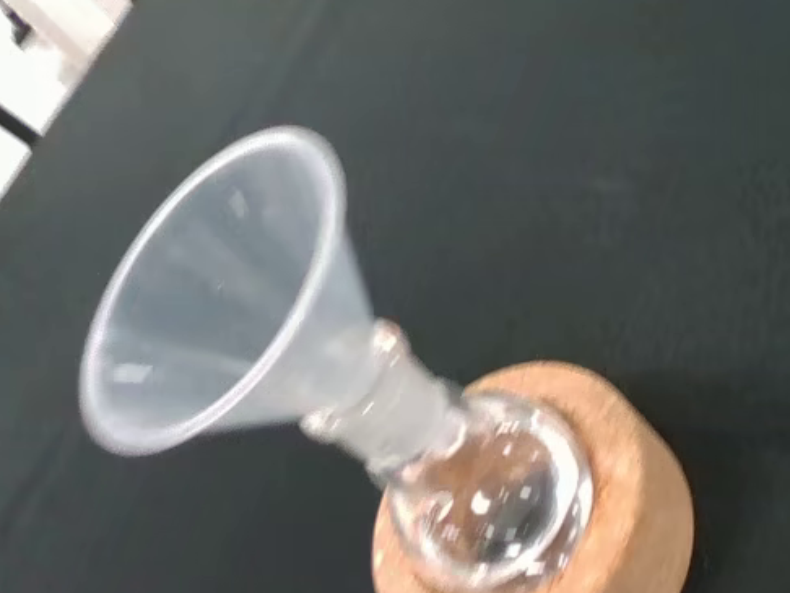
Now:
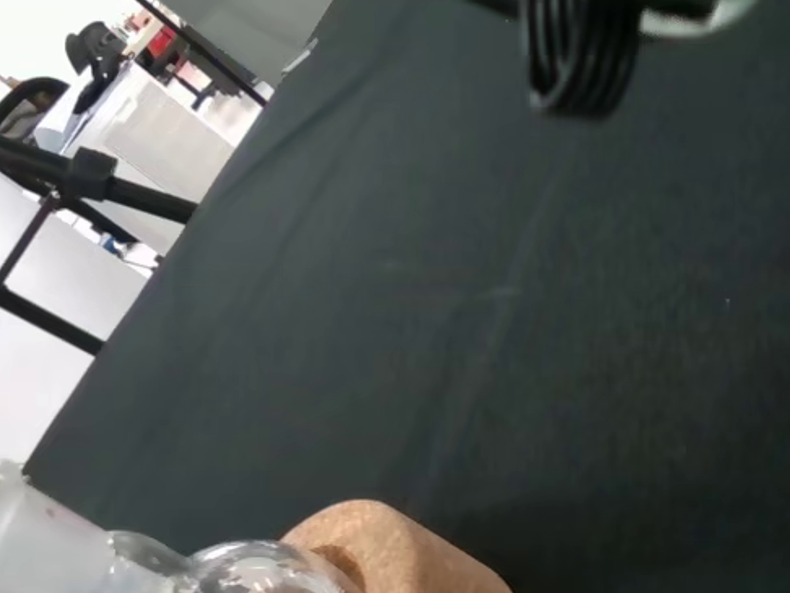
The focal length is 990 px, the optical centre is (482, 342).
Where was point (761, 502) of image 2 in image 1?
out of view
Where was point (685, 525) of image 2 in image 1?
out of view
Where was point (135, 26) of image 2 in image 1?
out of view
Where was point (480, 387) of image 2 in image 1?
[594, 269]
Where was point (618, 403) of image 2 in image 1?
[747, 311]
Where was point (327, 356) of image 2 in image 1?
[396, 203]
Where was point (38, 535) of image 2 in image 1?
[415, 385]
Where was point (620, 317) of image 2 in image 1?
[740, 237]
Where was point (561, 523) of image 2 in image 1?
[701, 397]
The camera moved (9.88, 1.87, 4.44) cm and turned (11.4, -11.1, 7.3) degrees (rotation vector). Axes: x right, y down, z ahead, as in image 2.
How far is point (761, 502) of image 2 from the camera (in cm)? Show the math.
Same point in image 1: out of view, so can't triangulate
Depth by eye ≈ 16.7 cm
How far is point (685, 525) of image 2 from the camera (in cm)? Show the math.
Same point in image 1: out of view, so can't triangulate
Depth by eye ≈ 17.7 cm
